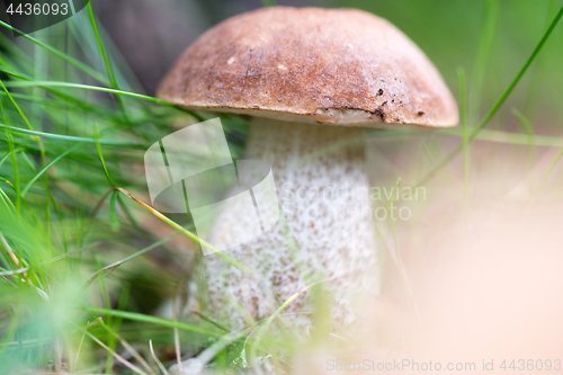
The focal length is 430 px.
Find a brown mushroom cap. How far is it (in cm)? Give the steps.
Pixel: (311, 70)
Endpoints: (178, 61), (446, 86)
Span in the image = √((446 − 178)² + (86 − 61)²) = 269 px
Physical span ≈ 8.1 cm
Distance from the camera = focal length × physical span ÷ span in the image = 430 × 8.1 ÷ 269 = 12.9 cm
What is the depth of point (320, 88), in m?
0.121
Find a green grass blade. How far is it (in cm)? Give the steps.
Pixel: (155, 321)
Endpoints: (88, 307), (222, 335)
Span in the image = √((222 − 88)² + (335 − 307)²) = 137 px
Physical span ≈ 3.7 cm
Distance from the camera = focal length × physical span ÷ span in the image = 430 × 3.7 ÷ 137 = 11.6 cm
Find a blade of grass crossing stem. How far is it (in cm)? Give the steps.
Pixel: (187, 232)
Endpoints: (117, 188), (252, 274)
Span in the image = √((252 − 117)² + (274 − 188)²) = 160 px
Physical span ≈ 4.8 cm
Distance from the camera = focal length × physical span ÷ span in the image = 430 × 4.8 ÷ 160 = 12.9 cm
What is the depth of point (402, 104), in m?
0.128
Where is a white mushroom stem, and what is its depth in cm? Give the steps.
Pixel: (310, 224)
Endpoints: (262, 317), (337, 127)
Span in the image = √((337 − 262)² + (317 − 127)²) = 204 px
Physical span ≈ 7.4 cm
Distance from the camera = focal length × physical span ÷ span in the image = 430 × 7.4 ÷ 204 = 15.6 cm
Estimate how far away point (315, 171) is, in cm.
15.6
